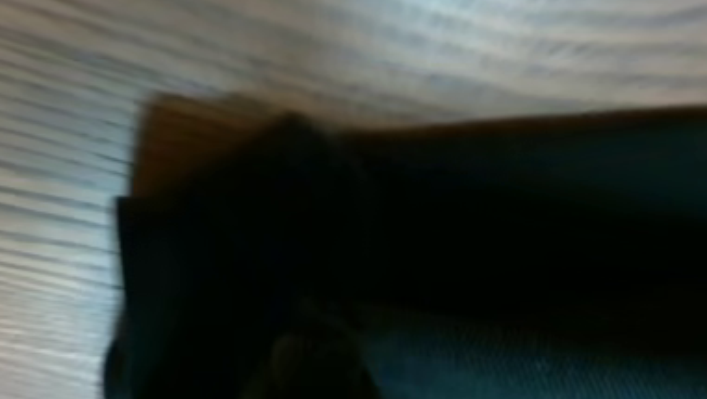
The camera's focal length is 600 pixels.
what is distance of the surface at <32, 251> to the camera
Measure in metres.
Approx. 0.172 m
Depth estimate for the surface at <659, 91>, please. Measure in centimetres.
Approx. 16.8 cm
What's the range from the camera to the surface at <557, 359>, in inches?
Approx. 6.5 in
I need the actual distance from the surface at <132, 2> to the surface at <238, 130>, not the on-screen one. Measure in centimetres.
Approx. 4.2 cm
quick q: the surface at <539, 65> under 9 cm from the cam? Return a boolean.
False
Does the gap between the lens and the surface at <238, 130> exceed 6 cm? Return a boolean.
True
